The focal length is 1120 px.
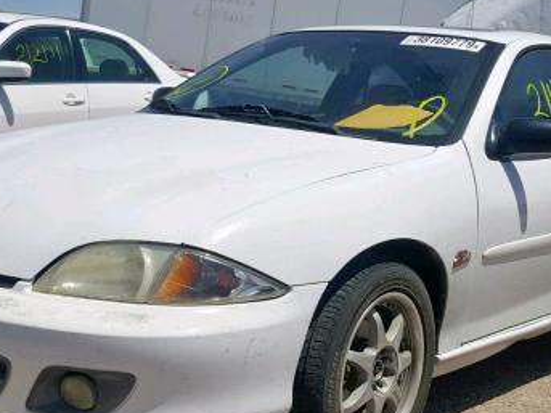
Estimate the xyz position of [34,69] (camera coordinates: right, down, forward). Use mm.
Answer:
(-1729, -980, 8030)

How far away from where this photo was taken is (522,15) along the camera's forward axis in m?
13.5

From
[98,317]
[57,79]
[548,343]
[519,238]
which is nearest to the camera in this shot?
[98,317]

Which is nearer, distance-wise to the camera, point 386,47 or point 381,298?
point 381,298

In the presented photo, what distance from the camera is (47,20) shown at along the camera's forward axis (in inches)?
324

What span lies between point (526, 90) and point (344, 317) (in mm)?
1635

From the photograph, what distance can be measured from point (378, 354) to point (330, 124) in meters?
0.95

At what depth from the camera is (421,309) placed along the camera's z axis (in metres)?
3.65

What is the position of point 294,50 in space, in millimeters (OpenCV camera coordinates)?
(82, -664, 4760)

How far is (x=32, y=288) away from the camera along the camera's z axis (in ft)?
10.1

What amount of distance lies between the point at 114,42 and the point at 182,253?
5802 mm

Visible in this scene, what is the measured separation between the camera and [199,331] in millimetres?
2973

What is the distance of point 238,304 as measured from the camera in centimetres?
308

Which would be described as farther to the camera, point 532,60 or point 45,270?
point 532,60

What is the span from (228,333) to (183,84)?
2.10m

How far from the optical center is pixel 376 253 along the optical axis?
350cm

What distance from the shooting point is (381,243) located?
3.45 metres

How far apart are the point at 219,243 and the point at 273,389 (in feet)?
1.44

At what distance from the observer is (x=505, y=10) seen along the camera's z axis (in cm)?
1365

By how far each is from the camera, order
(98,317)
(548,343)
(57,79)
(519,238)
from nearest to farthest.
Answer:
(98,317), (519,238), (548,343), (57,79)

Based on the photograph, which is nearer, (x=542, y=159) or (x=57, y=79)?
(x=542, y=159)

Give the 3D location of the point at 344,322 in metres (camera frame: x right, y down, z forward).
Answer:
(0.20, 0.34, 3.29)

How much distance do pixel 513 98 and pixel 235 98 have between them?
3.59ft
